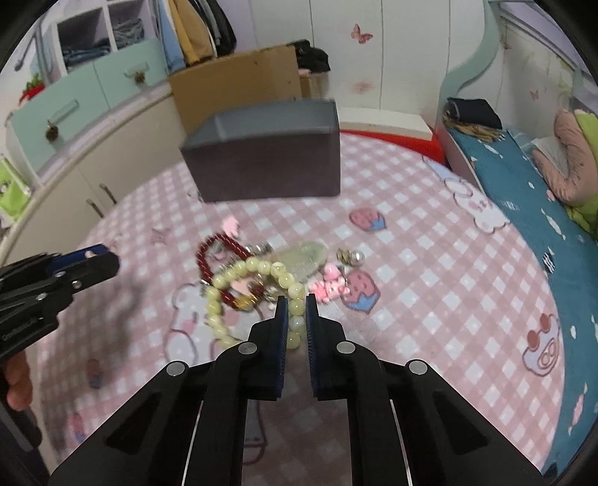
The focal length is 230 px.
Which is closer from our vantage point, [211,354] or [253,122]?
[211,354]

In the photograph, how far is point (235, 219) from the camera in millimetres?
206

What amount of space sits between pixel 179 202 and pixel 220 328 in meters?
0.167

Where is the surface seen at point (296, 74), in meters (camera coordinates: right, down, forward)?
(0.005, -0.744, 0.786)

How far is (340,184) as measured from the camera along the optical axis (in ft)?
0.722

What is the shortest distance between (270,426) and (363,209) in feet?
0.589

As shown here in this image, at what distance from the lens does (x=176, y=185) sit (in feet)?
0.868

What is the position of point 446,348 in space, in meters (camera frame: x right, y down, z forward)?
(0.096, 0.063, 0.113)

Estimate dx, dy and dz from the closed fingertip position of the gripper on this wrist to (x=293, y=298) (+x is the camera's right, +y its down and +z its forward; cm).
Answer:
(-0.2, -0.6, 1.2)

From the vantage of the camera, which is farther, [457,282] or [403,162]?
[403,162]

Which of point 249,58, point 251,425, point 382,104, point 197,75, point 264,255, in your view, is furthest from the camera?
point 382,104

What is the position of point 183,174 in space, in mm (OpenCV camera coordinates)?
(-154, -102, 280)

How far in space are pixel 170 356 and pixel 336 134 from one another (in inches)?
8.01

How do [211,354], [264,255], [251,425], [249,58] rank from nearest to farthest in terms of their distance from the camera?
[251,425] → [211,354] → [264,255] → [249,58]

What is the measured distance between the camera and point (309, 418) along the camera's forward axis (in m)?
0.102

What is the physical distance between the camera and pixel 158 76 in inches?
26.52

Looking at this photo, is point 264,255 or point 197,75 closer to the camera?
point 264,255

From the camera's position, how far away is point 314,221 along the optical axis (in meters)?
0.192

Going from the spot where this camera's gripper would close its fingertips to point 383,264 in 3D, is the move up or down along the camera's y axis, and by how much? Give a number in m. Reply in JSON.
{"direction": "up", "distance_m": 0.025}

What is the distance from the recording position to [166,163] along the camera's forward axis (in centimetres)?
80.7

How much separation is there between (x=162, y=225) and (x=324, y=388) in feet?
0.746

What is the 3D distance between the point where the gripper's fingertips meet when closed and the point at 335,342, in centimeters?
4.9

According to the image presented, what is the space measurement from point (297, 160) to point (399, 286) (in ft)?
0.412

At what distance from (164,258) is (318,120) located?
0.711ft

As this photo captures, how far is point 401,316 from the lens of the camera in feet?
0.434

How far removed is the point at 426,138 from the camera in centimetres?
96.4

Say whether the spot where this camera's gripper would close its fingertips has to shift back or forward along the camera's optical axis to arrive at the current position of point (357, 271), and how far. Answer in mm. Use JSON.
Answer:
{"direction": "forward", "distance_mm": 29}
